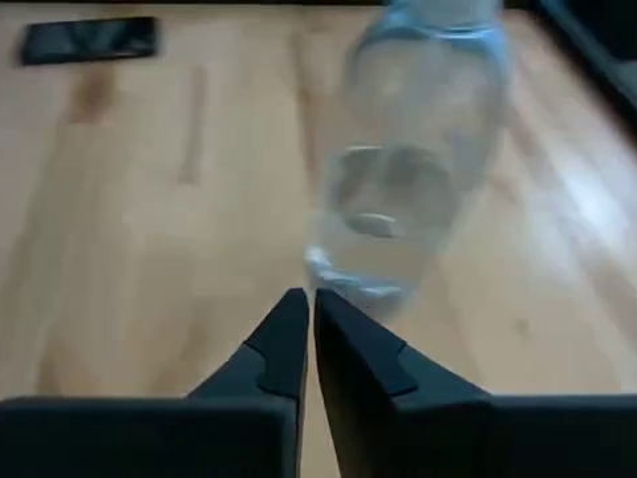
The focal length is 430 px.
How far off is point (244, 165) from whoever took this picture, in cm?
About 37.3 cm
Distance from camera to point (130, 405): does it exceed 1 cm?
Yes
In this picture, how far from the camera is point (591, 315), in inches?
About 12.6 in
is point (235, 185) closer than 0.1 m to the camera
No
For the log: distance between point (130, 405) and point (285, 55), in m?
About 0.497 m
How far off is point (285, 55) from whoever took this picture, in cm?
About 48.0 cm
